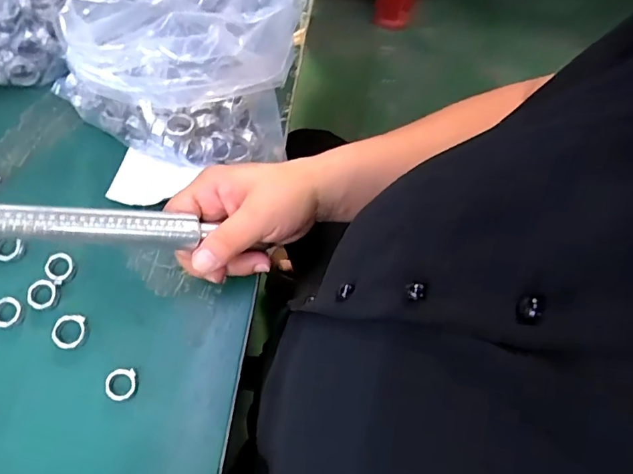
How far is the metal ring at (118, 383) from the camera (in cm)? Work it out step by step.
Edge pixels: (120, 368), (120, 402)
Physical size ≈ 2.4 cm
Size in pixels = 402 − 368 = 34 px
Focal length ≈ 470 px
Depth = focal length × physical size / size in pixels = 470 × 2.4 / 34 = 33.2 cm
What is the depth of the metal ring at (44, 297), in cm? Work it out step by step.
Edge pixels: (26, 295), (59, 295)
Physical size ≈ 2.4 cm
Size in pixels = 59 − 26 = 33 px
Depth = focal length × physical size / size in pixels = 470 × 2.4 / 33 = 34.2 cm
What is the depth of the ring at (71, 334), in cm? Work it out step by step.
Edge pixels: (51, 332), (87, 332)
Physical size ≈ 2.6 cm
Size in pixels = 87 − 51 = 36 px
Depth = focal length × physical size / size in pixels = 470 × 2.6 / 36 = 33.9 cm
